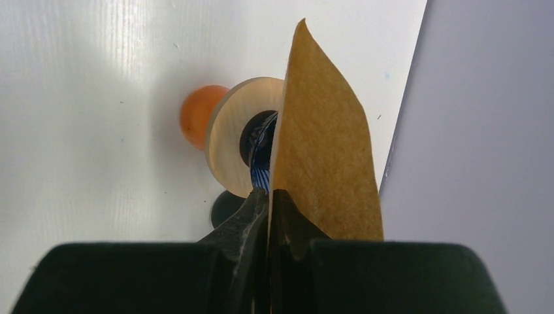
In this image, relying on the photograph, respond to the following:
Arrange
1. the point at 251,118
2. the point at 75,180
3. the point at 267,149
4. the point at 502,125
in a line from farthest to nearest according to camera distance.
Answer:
the point at 502,125 > the point at 75,180 > the point at 251,118 > the point at 267,149

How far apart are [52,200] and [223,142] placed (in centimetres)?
21.8

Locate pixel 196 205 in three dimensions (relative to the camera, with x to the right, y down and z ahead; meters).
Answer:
(-0.115, 0.072, 0.413)

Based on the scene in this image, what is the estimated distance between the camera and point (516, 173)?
481mm

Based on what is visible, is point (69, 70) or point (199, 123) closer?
point (69, 70)

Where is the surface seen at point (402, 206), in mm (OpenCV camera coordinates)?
(299, 118, 655)

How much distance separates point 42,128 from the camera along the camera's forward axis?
28.3 centimetres

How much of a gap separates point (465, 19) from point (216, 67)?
494 mm

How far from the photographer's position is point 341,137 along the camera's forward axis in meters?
0.14

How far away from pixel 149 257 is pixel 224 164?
0.22 metres

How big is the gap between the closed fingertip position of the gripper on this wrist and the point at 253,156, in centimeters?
7.6

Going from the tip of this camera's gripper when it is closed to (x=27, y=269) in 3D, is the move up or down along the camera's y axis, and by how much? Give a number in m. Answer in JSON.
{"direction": "down", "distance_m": 0.109}

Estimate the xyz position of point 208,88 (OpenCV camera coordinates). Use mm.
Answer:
(-85, -86, 364)

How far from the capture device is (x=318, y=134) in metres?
0.14

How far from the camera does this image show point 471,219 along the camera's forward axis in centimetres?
54.0

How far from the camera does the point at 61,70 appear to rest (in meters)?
0.28

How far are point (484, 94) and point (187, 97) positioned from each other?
1.717 feet

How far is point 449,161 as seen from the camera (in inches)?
22.35

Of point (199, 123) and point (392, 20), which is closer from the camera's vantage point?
point (199, 123)

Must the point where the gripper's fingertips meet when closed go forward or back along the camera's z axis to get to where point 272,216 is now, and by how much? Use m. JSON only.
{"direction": "back", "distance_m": 0.049}

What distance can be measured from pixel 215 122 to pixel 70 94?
6.78 inches

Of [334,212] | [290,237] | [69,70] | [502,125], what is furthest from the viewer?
[502,125]

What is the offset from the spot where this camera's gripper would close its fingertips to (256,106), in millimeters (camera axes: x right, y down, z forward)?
(-14, -62, 104)

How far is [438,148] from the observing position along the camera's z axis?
585mm

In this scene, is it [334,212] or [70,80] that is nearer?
[334,212]

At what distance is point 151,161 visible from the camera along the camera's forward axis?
0.36 metres

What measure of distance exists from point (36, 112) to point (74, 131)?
35 millimetres
